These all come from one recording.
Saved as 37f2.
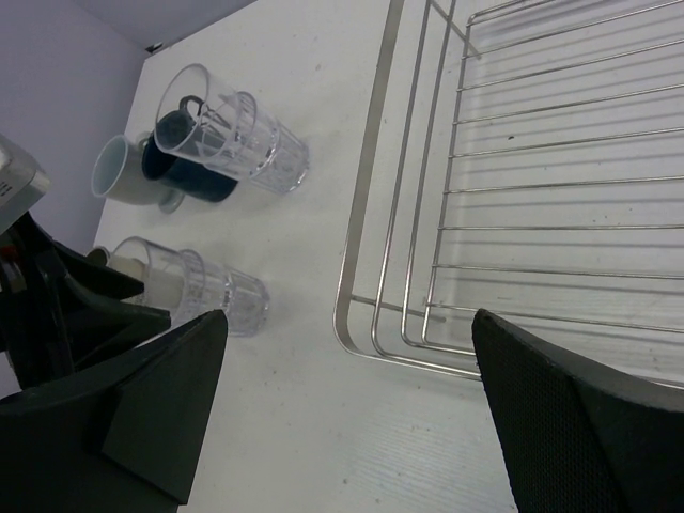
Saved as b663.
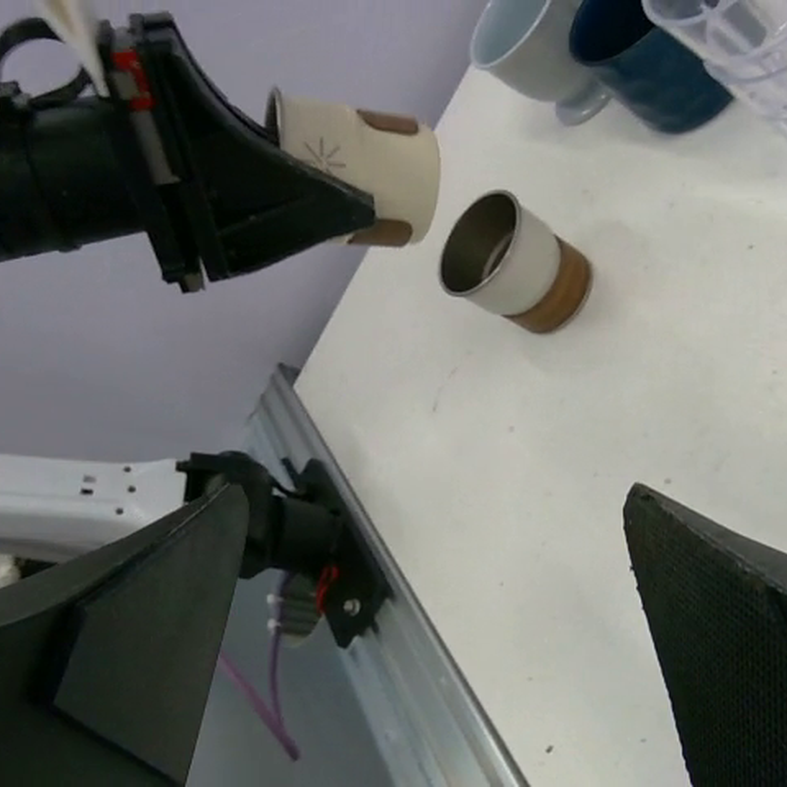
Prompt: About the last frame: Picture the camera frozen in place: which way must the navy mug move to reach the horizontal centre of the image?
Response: left

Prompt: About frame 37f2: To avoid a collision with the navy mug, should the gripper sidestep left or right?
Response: right

